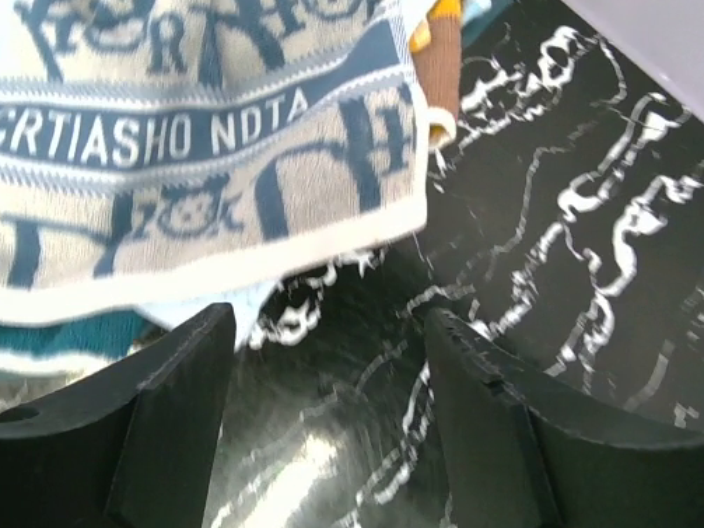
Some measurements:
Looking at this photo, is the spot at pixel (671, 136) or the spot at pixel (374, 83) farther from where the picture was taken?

The spot at pixel (671, 136)

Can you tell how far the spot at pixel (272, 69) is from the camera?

Around 22.4 centimetres

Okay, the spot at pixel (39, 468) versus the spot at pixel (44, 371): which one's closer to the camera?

The spot at pixel (39, 468)

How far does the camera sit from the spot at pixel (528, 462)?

Around 7.2 centimetres

